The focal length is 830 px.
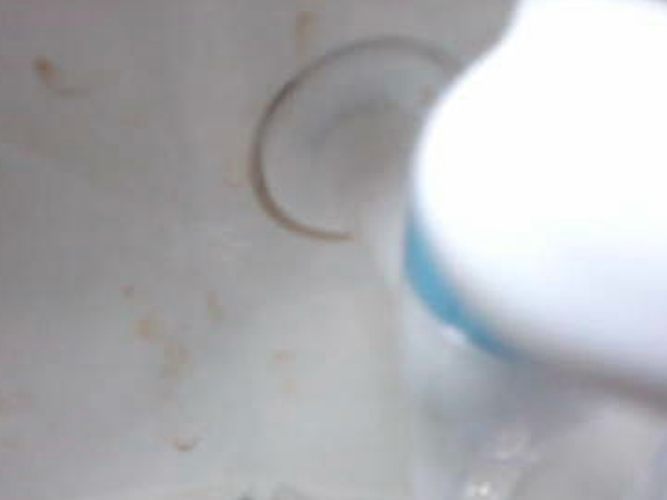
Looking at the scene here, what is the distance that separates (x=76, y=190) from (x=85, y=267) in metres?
0.013

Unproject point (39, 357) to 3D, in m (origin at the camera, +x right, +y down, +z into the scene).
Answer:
(-0.042, 0.015, 0.122)

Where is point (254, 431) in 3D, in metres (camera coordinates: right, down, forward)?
(-0.014, 0.032, 0.149)

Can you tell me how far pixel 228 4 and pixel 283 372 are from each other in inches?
2.66

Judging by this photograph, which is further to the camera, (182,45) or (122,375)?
(122,375)

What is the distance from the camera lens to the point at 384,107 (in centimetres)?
11.1

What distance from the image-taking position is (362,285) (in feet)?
0.439

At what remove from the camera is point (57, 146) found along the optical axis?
10.0 centimetres

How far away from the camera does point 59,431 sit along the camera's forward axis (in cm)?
13.3

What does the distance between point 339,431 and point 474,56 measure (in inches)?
3.04

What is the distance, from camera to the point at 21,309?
0.115m

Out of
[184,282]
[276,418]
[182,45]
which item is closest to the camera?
[182,45]

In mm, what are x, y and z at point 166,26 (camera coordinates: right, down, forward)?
(-19, -26, 95)

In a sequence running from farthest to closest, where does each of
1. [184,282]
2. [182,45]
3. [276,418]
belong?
[276,418], [184,282], [182,45]

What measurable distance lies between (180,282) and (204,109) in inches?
1.14

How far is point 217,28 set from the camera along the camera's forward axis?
9.7cm

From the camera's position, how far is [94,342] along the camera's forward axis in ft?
0.406

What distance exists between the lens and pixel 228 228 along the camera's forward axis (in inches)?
4.63

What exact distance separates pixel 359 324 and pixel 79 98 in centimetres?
6.2

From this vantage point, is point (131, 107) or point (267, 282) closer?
point (131, 107)

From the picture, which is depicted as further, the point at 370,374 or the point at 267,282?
the point at 370,374

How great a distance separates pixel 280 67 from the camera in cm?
10.3

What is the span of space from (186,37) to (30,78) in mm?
18
